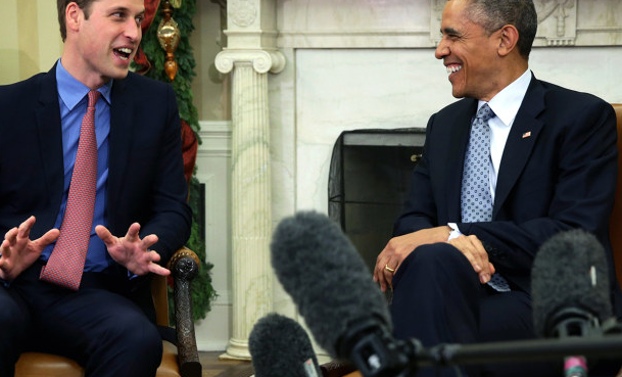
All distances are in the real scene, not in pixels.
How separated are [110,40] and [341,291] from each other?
176cm

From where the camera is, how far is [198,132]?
4187 millimetres

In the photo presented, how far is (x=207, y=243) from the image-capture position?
429cm

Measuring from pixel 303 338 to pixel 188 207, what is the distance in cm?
128

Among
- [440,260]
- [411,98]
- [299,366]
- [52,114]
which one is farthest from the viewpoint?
[411,98]

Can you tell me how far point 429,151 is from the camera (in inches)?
99.8

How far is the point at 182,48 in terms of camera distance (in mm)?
4008

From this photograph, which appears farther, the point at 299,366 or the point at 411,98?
the point at 411,98

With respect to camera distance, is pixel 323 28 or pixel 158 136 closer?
pixel 158 136

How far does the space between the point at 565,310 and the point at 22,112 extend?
1877 mm

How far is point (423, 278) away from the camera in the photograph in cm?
190

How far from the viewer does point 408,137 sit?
3.95 m

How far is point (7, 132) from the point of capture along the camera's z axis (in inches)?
92.2

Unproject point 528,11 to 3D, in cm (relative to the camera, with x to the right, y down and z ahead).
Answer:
(58, -47, 242)

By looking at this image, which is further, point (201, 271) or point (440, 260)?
point (201, 271)

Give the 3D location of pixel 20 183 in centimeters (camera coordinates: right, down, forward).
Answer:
(-75, -1, 232)

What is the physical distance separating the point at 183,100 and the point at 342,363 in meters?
2.16

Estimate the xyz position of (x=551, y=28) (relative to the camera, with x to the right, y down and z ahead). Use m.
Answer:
(1.02, -0.68, 3.83)

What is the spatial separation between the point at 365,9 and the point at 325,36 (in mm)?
215

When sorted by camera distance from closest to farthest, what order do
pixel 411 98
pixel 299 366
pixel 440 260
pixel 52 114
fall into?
pixel 299 366 < pixel 440 260 < pixel 52 114 < pixel 411 98

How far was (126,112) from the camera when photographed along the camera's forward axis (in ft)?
7.90

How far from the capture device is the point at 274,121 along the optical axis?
417 centimetres

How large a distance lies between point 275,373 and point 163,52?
294 centimetres
